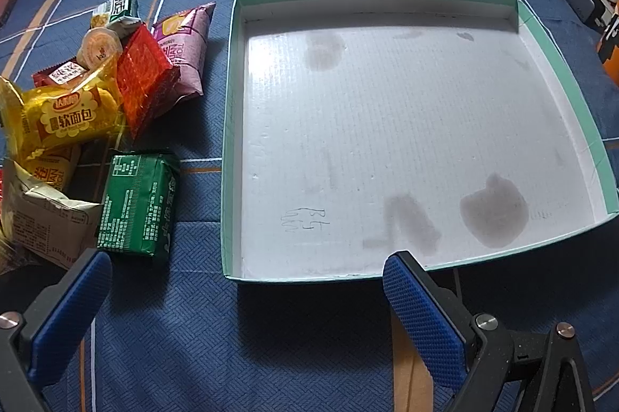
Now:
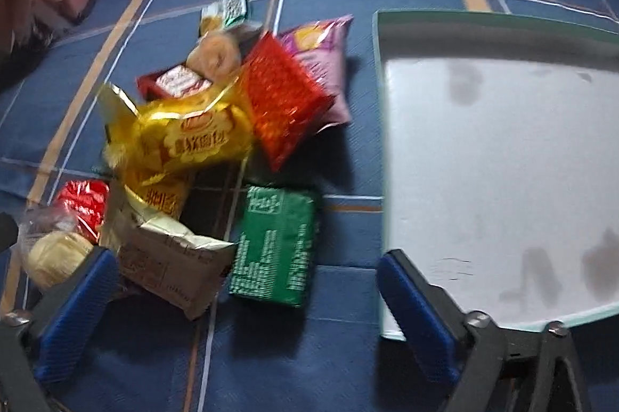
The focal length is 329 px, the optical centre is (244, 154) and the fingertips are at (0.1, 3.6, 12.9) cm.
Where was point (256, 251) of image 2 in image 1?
[117, 209]
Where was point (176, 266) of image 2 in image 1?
[56, 229]
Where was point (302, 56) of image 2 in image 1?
[164, 40]
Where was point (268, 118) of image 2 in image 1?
[131, 97]
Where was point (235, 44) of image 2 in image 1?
[117, 38]
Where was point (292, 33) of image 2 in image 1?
[162, 22]
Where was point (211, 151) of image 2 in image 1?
[81, 127]
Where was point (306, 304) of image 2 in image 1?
[168, 256]
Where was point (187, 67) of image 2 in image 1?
[76, 61]
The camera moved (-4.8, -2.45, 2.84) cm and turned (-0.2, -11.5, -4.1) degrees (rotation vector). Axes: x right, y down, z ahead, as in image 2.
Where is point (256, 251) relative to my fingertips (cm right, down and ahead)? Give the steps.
Same point in image 1: (117, 209)
Lens distortion: too large to triangulate
Estimated depth ≈ 17.6 cm
Right of the camera ≈ 0.7 cm
Down from the camera ≈ 5.4 cm
From the fingertips = (right, down, depth) − fingertips = (0.7, 5.4, 17.6) − (0.1, 3.6, 12.9) = (0.6, 1.8, 4.7) cm
Would closing now pinch that exact spot? no
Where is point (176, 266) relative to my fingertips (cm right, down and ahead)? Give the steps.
Same point in image 1: (56, 229)
Lens distortion: noticeable, but triangulation still works here
Corrected for the turn = (56, 229) rotated by (0.2, 11.5, 4.1) degrees = (131, 211)
Shift in y = 211 − 266 = -55 px
Pixels from centre = 211 − 154 = 57 px
Depth = (focal length × move down − pixels from centre × move ahead) / shift = (329 × (-2.45) − 57 × 2.84) / (-55) = (-806.05 − 161.88) / (-55) = -967.93 / (-55) = 17.6 cm
Right of the camera ≈ -3.9 cm
Down from the camera ≈ 6.4 cm
From the fingertips = (right, down, depth) − fingertips = (-3.9, 6.4, 17.6) − (0.1, 3.6, 12.9) = (-4.0, 2.8, 4.7) cm
Would closing now pinch that exact spot? no
